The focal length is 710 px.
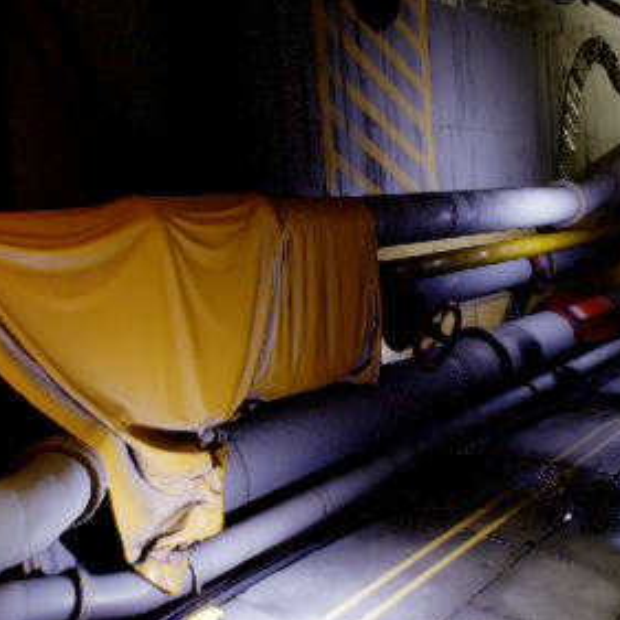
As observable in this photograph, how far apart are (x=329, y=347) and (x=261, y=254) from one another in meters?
1.14

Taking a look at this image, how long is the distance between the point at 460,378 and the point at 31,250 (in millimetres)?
4561

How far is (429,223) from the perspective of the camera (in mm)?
6761

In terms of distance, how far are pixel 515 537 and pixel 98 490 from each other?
9.22 ft

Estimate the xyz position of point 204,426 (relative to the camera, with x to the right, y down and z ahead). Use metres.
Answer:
(-0.71, 0.79, 4.89)

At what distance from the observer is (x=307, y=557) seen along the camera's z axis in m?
4.86

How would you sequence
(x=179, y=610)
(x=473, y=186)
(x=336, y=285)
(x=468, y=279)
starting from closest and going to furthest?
1. (x=179, y=610)
2. (x=336, y=285)
3. (x=468, y=279)
4. (x=473, y=186)

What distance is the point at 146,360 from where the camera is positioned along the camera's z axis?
14.6 ft

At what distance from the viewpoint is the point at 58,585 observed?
150 inches

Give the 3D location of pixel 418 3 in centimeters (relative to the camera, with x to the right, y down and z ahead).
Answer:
(136, -381, 852)

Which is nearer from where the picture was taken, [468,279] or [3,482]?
[3,482]

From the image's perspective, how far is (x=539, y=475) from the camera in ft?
19.2

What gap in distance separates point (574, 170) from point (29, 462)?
34.8 feet

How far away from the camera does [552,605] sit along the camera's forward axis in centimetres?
400

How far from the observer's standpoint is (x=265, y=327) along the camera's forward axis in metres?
5.22

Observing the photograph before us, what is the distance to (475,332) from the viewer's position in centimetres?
788

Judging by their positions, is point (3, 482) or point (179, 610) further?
point (179, 610)

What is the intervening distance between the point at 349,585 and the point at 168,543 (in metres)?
1.14

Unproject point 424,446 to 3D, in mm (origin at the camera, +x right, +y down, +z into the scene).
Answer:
(994, 1156, 6038)

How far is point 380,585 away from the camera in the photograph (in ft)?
14.4

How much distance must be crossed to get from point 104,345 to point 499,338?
15.9 ft

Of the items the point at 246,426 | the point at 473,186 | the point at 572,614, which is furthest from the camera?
the point at 473,186

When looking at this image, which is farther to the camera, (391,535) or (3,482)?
(391,535)
